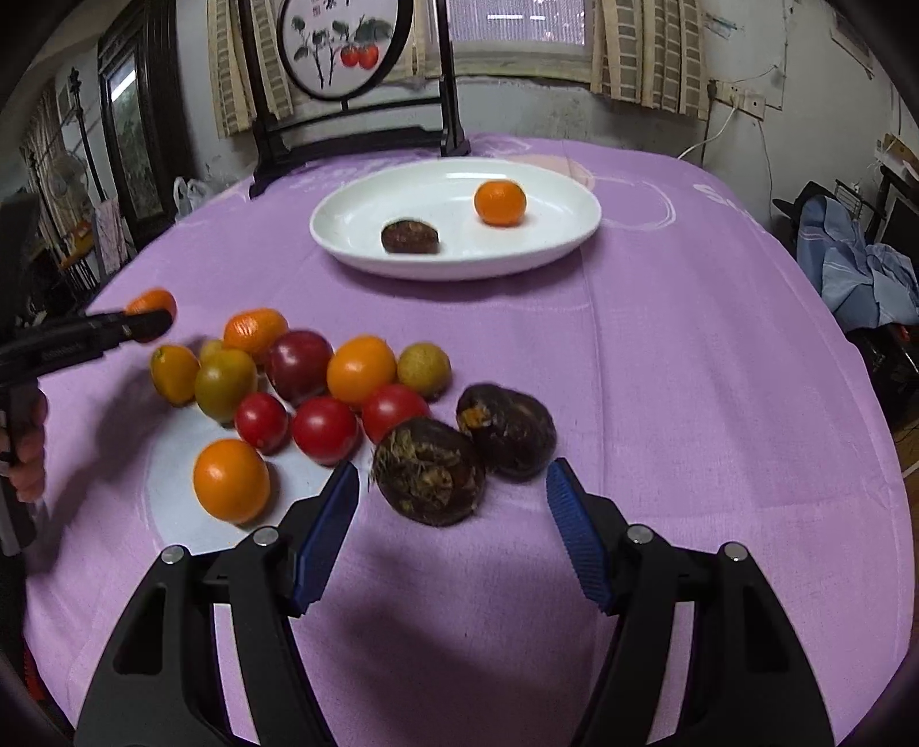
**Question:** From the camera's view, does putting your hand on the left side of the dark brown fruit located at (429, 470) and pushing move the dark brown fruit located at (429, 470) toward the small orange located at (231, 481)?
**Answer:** No.

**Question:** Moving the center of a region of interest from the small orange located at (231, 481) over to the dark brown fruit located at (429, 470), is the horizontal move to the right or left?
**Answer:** Right.

